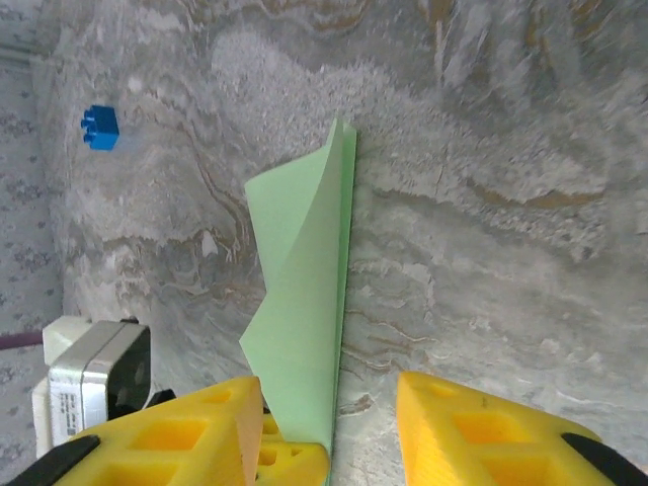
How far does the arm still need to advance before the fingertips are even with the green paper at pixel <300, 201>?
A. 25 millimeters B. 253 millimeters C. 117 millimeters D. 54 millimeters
C

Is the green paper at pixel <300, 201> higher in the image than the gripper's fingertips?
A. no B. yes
B

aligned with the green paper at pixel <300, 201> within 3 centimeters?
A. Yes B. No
A

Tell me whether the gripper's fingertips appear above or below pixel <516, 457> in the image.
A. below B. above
B

